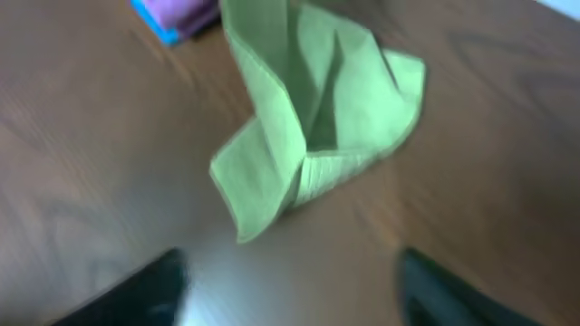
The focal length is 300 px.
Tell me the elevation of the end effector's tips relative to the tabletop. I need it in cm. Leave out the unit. 20.6
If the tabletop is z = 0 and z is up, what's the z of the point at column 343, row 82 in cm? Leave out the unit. 2.5
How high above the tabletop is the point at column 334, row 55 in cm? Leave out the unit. 3.3
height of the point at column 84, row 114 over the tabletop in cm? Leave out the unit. 0.0
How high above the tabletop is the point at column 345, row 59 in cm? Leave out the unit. 3.0
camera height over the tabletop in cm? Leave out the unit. 30.6
